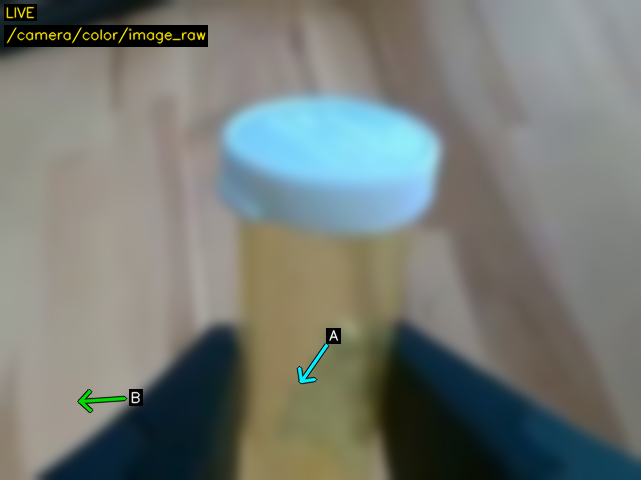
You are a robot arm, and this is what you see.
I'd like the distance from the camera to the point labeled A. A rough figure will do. about 9 cm
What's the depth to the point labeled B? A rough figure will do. about 33 cm
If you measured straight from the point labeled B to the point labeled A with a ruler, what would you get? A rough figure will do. about 28 cm
